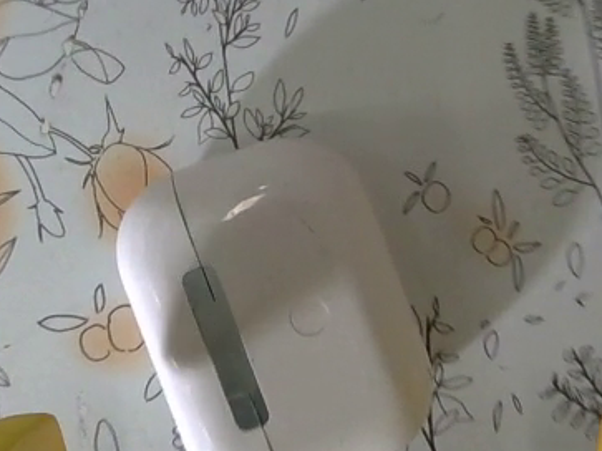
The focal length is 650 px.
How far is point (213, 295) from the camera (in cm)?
10.3
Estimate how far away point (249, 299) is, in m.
0.104
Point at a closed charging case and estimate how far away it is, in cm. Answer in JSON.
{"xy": [279, 312], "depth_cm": 10.5}
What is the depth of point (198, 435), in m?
0.103
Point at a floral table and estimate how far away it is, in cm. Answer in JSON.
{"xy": [586, 47], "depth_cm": 12.9}
